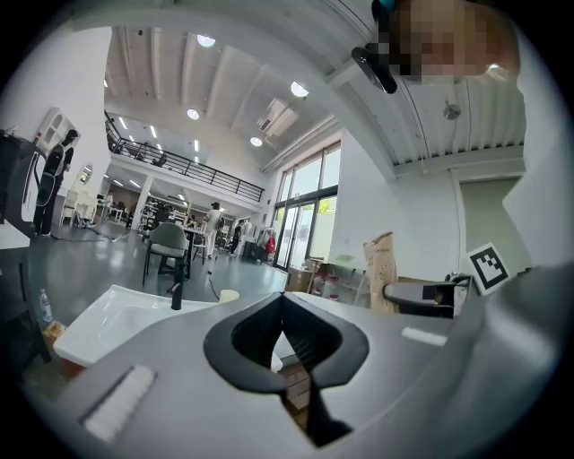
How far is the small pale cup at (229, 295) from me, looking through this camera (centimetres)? 53.3 cm
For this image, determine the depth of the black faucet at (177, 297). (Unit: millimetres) 409 mm
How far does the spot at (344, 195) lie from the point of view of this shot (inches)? 117.8 in
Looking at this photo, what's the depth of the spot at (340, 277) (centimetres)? 219.3 cm
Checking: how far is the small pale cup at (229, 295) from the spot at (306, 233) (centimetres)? 387.9 cm
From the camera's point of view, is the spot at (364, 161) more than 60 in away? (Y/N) Y
